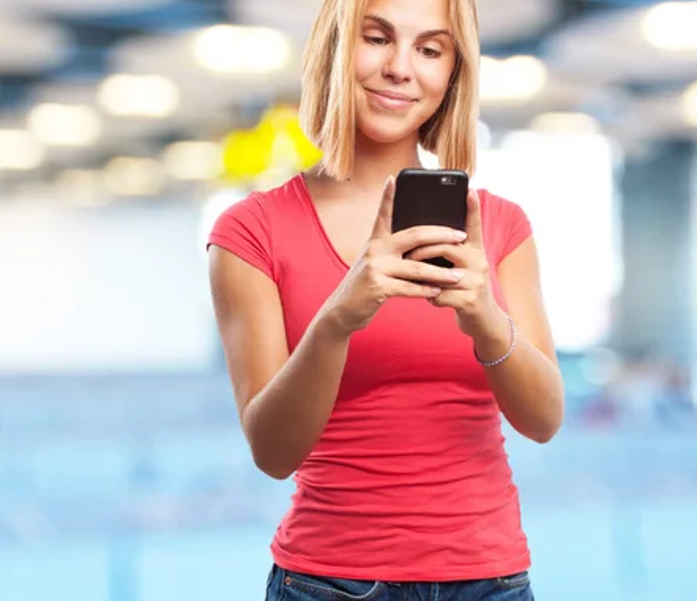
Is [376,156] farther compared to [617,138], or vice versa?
[617,138]

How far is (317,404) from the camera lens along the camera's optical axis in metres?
1.13

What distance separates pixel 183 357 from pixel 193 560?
27854 mm

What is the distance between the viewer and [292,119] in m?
9.89

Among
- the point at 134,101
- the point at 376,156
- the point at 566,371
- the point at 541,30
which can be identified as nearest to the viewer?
the point at 376,156

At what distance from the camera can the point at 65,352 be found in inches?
1155

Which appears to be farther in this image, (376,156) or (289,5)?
(289,5)

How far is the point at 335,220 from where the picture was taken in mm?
1282

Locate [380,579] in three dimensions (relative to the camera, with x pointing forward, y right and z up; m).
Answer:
(1.21, 0.03, -0.29)

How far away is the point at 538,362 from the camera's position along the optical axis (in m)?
1.20

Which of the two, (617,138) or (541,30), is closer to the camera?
(541,30)

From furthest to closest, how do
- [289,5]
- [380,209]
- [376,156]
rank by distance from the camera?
[289,5], [376,156], [380,209]

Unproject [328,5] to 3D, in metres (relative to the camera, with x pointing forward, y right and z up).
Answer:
(1.24, -0.02, 0.33)

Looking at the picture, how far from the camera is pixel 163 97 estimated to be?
49.1 feet

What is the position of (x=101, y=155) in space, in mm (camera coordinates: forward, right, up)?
(22035, -4835, 2840)

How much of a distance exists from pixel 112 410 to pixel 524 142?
1331 centimetres

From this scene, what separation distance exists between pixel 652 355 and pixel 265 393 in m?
19.8

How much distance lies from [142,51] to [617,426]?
20.8ft

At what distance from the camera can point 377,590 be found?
1.20 m

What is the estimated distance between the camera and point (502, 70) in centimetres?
1241

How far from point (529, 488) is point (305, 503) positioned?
2.96 m

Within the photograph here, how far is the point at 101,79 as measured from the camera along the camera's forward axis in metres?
13.9

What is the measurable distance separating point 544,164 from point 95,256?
523 inches
